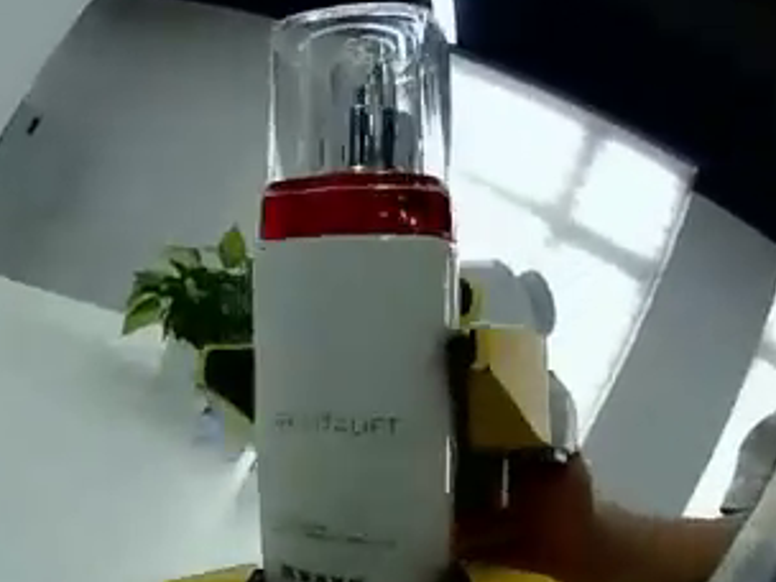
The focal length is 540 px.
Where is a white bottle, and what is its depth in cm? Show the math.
Position in the image: (358, 261)
Edges: (256, 373), (445, 373)
Size in the image = 445 − 256 = 189 px
True size ≈ 3.5 cm
Distance from the camera = focal length × true size / size in the image = 540 × 3.5 / 189 = 10.0 cm
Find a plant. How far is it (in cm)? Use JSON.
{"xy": [200, 299], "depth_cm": 106.0}
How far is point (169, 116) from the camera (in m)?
2.87
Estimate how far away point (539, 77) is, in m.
2.61
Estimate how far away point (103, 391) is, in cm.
88.4
